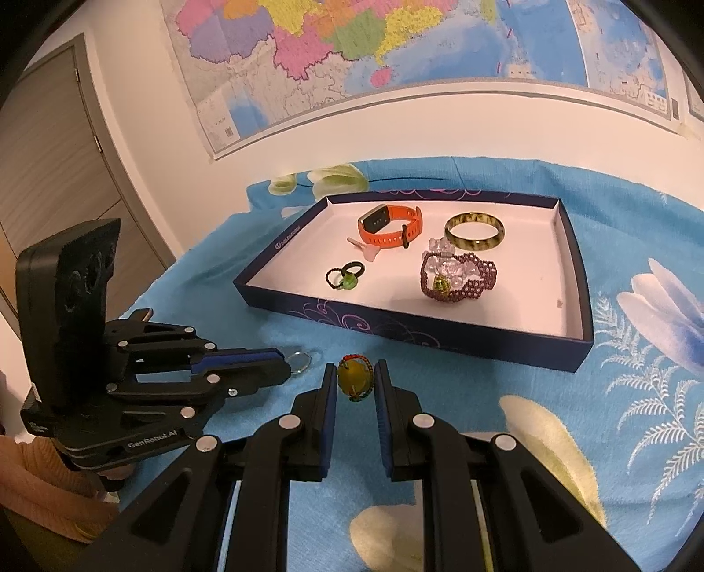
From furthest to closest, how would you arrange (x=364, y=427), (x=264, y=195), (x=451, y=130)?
1. (x=264, y=195)
2. (x=451, y=130)
3. (x=364, y=427)

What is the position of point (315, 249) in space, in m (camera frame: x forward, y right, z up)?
(0.308, -0.044, 0.064)

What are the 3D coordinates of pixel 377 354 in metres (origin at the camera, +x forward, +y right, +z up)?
(0.182, 0.016, -0.034)

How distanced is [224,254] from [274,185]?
0.213m

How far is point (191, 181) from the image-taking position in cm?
70.2

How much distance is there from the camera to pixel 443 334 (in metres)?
0.156

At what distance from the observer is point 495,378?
0.142 m

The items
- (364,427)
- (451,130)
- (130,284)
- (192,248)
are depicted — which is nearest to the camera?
(364,427)

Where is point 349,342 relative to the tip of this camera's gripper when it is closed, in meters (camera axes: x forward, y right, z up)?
(0.068, -0.004, 0.009)

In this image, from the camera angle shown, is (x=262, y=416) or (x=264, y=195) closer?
(x=262, y=416)

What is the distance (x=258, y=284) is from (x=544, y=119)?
1.299ft

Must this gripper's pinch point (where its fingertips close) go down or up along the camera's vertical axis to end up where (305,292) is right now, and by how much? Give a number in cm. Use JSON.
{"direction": "up", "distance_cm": 4.8}

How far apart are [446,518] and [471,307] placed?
16.3 centimetres

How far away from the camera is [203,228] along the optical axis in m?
0.874

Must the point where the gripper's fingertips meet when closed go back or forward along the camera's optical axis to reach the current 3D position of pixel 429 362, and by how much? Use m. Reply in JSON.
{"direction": "forward", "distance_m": 0.036}

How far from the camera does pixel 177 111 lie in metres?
0.487

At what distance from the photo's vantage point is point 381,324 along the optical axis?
0.180 m

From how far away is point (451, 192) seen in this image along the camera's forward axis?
0.878ft

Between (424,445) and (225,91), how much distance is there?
66.2 cm

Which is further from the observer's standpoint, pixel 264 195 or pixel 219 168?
pixel 219 168

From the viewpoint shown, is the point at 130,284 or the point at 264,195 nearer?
the point at 264,195

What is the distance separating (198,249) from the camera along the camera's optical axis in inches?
17.98

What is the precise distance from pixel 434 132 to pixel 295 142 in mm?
260

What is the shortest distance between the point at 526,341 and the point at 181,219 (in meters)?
1.219

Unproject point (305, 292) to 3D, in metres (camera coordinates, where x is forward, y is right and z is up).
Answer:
(0.255, -0.046, 0.011)

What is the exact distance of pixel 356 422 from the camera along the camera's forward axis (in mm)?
150

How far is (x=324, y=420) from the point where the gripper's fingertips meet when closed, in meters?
0.049
